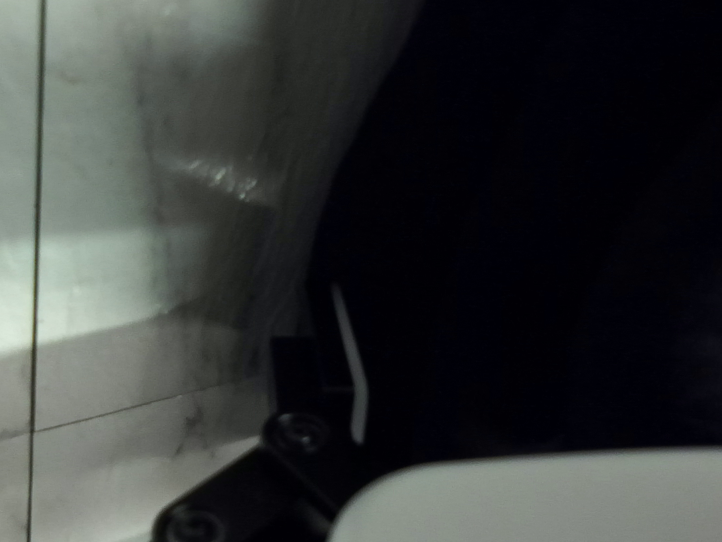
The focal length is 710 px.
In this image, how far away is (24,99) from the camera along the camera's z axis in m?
0.099

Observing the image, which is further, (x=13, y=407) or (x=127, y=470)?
(x=127, y=470)

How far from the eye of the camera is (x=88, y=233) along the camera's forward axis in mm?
120

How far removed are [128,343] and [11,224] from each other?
41 mm

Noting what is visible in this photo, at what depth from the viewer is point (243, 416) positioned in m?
0.182

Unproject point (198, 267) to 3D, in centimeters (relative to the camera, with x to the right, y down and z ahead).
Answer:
(-3.3, -0.1, 14.1)

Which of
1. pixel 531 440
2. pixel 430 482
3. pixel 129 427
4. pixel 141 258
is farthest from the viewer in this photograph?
pixel 129 427

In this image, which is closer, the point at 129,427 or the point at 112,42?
the point at 112,42

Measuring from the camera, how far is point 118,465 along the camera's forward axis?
16.3cm

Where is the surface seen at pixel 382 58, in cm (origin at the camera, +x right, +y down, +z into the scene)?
(0.4, -4.1, 14.0)

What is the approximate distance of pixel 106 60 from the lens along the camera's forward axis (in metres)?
0.104

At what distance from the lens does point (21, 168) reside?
105 millimetres

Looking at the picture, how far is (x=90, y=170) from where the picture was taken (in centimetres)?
11.3

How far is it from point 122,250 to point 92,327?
0.018 m

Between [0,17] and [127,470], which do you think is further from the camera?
[127,470]

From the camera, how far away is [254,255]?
0.491ft

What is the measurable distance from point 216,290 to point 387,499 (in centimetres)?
8.2

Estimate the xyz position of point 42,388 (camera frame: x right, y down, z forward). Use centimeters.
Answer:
(-6.4, 2.4, 13.4)

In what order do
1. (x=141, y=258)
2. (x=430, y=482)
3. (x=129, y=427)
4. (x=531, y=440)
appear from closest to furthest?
(x=430, y=482)
(x=531, y=440)
(x=141, y=258)
(x=129, y=427)

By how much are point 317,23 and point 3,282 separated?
2.79 inches

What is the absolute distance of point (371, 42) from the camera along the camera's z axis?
0.445 feet

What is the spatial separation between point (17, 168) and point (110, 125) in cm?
1.6

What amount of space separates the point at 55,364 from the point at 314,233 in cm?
6.1
